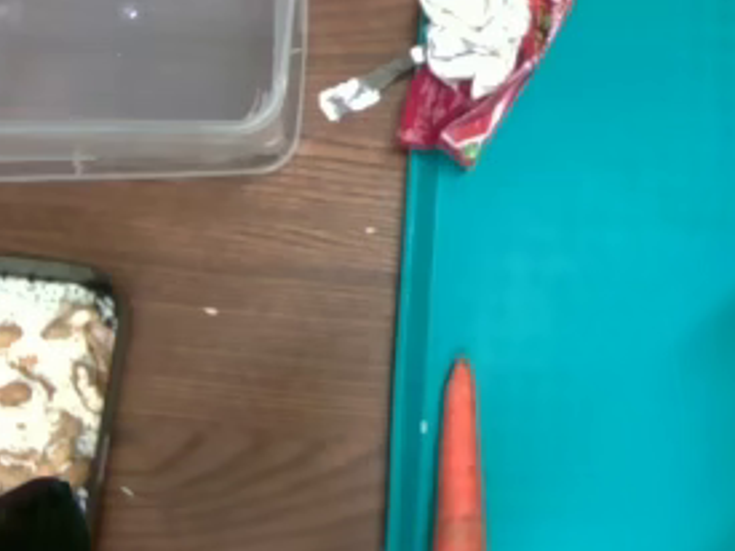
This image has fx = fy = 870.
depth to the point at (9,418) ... 0.461 m
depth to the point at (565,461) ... 0.458 m
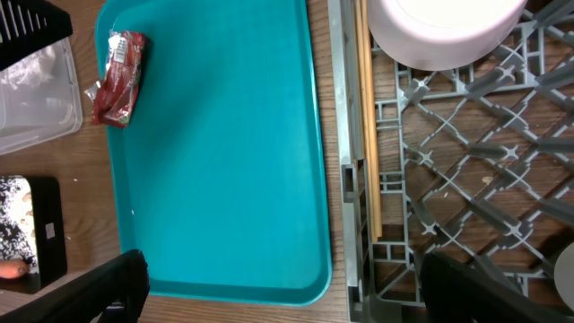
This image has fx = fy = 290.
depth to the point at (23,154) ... 0.493 m
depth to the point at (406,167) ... 0.296 m
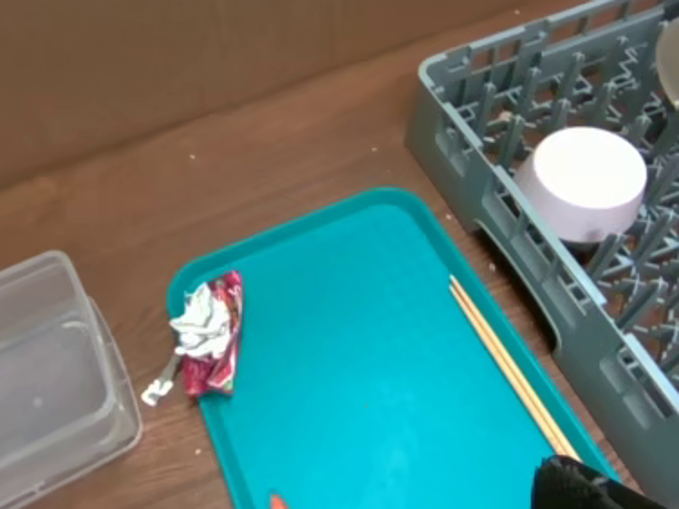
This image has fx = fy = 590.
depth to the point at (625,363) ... 0.494 m
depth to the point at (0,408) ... 0.548 m
